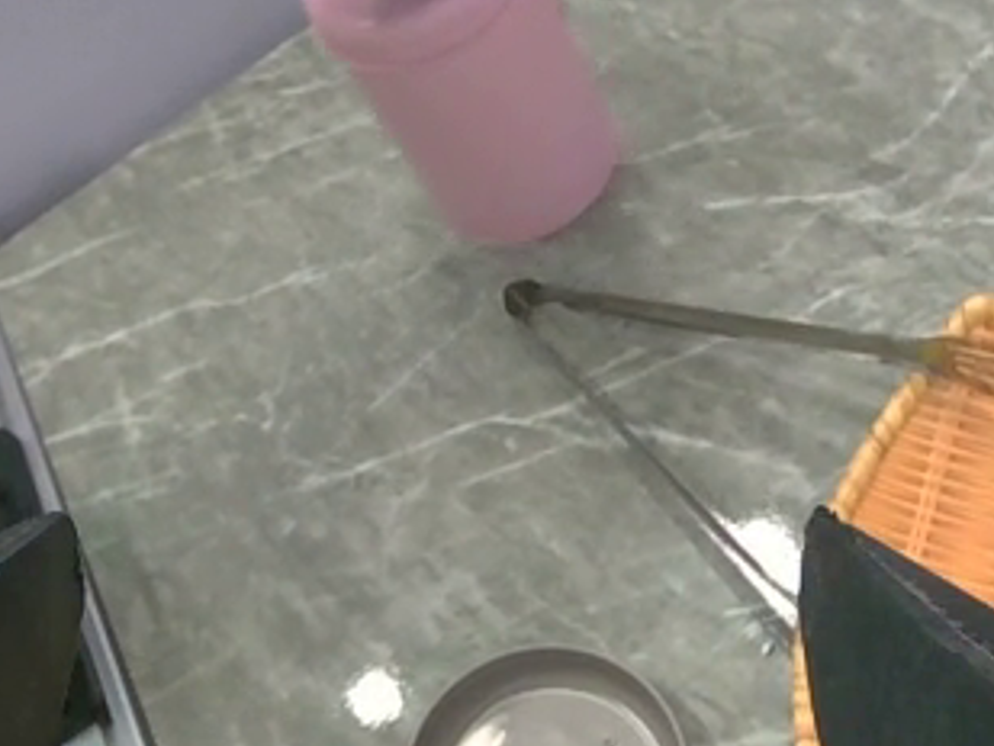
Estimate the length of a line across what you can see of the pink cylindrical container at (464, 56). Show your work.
Real span: about 9.8 cm
Edges: (385, 127), (561, 3)
Apparent span = sqrt((561 - 385)^2 + (127 - 3)^2) = 215 px
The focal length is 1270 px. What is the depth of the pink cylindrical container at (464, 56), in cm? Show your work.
Distance from the camera = focal length * real span / apparent span = 1270 * 9.8 / 215 = 57.9 cm
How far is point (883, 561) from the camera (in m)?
0.12
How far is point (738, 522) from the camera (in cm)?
54.1
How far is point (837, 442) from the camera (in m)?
0.54
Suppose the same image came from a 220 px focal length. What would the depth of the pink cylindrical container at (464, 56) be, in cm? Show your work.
Distance from the camera = focal length * real span / apparent span = 220 * 9.8 / 215 = 10.0 cm
